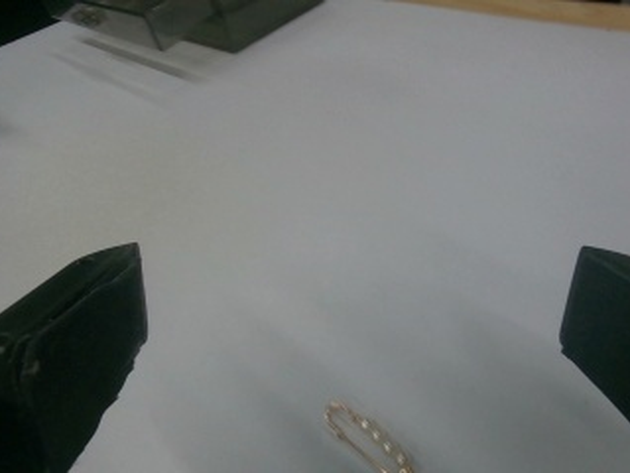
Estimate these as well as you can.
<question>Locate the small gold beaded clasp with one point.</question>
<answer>column 367, row 442</answer>
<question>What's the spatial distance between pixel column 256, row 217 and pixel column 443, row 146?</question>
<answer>About 12.1 cm</answer>
